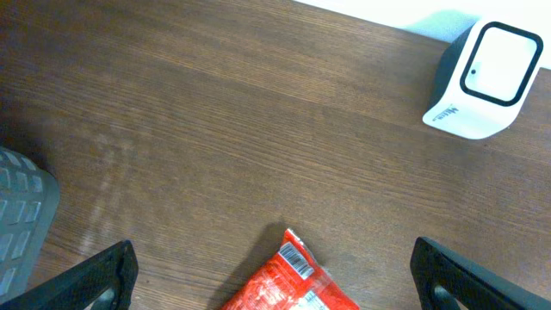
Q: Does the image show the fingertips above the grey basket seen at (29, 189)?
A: No.
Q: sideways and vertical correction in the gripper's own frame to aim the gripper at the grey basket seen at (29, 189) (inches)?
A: 10.0 in to the left; 3.3 in down.
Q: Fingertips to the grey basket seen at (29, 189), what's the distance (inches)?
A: Approximately 12.5 in.
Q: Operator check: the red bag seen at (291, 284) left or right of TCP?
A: Right.
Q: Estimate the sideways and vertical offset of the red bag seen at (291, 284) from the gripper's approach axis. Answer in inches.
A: 0.6 in to the right; 7.2 in down.
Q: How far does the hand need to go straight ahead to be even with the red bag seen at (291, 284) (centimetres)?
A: Approximately 13.6 cm.
